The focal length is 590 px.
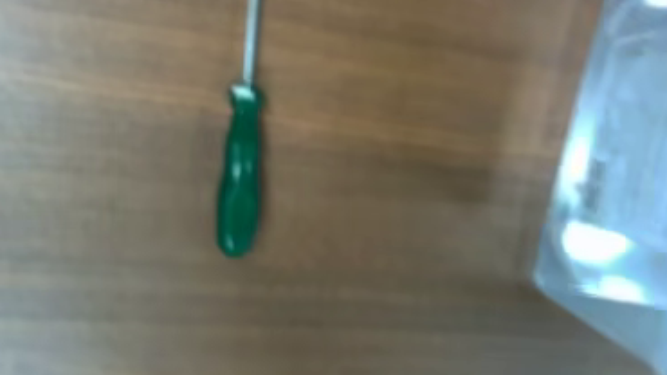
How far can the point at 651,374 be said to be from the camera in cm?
32.6

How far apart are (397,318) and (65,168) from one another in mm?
168

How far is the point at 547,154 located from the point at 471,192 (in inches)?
1.60

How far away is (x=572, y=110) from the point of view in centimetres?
29.2

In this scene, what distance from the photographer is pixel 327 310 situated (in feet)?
0.910

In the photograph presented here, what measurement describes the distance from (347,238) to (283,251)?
0.098 ft

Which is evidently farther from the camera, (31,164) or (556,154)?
(556,154)

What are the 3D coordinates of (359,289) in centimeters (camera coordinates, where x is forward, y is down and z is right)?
(27.9, 4.8, 1.1)

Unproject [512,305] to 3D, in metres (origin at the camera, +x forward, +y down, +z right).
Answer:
(0.300, 0.058, 0.087)

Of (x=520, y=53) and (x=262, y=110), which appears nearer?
(x=262, y=110)

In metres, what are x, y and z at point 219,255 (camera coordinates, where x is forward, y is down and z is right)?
(0.261, 0.031, -0.052)

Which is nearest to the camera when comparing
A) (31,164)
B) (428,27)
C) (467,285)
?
(31,164)

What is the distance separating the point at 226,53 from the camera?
9.81 inches

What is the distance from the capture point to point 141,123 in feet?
0.801

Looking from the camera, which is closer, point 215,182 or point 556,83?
point 215,182

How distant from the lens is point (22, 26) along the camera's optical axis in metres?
0.227

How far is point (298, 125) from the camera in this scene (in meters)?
0.261

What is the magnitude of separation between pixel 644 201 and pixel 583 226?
0.133 feet

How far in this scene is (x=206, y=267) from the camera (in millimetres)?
260

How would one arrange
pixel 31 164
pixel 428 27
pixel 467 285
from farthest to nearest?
pixel 467 285 → pixel 428 27 → pixel 31 164

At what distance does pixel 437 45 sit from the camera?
0.272 metres

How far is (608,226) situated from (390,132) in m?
0.095

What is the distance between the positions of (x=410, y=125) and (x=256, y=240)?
8.7 cm
